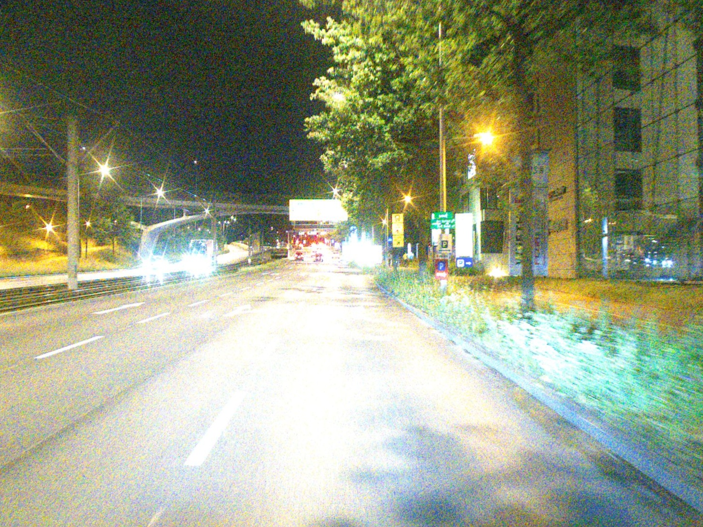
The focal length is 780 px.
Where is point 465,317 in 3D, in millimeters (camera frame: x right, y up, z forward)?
(2473, -1129, 16942)

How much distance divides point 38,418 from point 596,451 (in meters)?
5.08

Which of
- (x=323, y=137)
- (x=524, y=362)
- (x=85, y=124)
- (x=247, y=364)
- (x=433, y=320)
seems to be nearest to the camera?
(x=524, y=362)

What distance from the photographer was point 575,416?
7.53 meters

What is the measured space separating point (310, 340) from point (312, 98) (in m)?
17.3

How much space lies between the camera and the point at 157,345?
43.9 feet

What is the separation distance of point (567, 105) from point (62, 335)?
121 feet

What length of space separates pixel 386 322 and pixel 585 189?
29246 mm

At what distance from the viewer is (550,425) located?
723 centimetres

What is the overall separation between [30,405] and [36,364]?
311 cm

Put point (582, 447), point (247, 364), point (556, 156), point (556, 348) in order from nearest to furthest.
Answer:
point (582, 447) < point (556, 348) < point (247, 364) < point (556, 156)

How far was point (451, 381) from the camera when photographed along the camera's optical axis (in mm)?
9833

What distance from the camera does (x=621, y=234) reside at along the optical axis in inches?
1533

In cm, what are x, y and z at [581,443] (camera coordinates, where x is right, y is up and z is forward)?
(195, -145, 661)

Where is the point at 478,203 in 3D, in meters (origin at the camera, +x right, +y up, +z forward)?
(12.38, 5.57, 75.83)

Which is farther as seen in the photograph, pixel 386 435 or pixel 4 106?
pixel 4 106

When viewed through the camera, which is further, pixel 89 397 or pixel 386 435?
pixel 89 397

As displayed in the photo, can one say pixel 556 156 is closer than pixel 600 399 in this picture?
No

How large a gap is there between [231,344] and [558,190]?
3716 centimetres

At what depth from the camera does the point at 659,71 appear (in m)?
14.6

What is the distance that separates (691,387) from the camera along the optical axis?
750cm

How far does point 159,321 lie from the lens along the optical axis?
59.5ft

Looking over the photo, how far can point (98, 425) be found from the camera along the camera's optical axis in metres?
7.05
